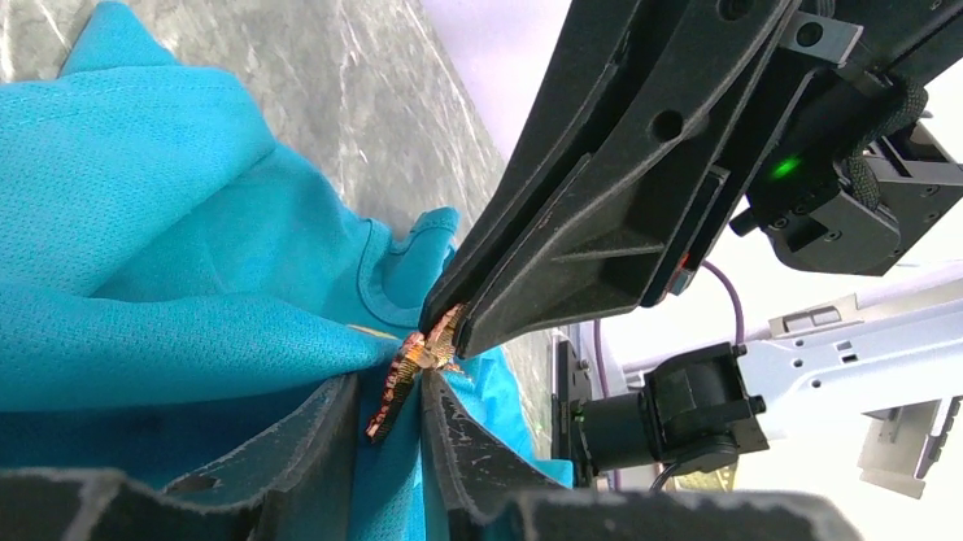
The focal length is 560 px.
L/R of the garment seen at (127, 273) w.r.t. gripper = left
the garment seen at (127, 273) distance along gripper axis (inches) = 1
